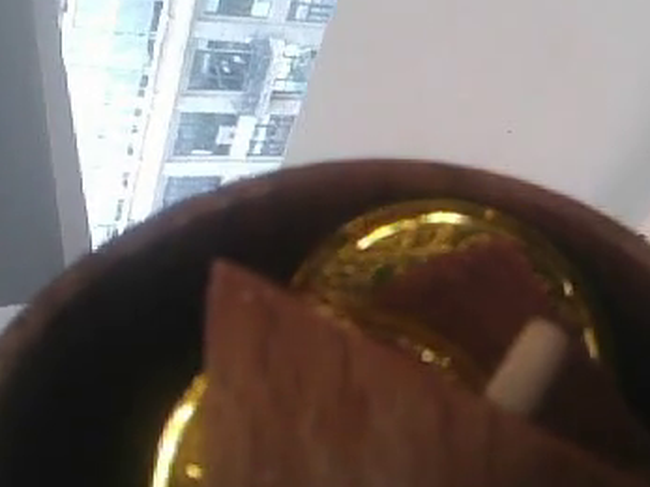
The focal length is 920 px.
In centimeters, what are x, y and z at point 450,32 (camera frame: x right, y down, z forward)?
(6.8, -11.4, 49.0)

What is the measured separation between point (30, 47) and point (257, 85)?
1.432 meters

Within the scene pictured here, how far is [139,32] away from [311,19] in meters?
0.488

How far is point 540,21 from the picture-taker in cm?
41.5

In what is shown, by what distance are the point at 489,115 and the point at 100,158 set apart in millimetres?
2491

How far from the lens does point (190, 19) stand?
100.27 inches

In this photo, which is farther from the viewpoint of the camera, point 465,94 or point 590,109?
point 465,94

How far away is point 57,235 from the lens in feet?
3.830

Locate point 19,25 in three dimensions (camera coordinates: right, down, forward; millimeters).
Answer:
(-451, -324, 1371)

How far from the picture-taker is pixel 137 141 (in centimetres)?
279.8

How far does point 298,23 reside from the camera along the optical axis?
2.631 metres

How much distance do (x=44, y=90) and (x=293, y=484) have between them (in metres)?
1.320

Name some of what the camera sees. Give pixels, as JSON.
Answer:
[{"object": "cup", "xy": [29, 414]}]

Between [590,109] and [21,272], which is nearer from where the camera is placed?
[590,109]

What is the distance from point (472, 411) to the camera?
0.073 m

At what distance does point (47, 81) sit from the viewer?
1.324m

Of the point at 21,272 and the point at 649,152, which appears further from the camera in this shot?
the point at 21,272

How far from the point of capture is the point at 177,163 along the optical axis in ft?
9.527
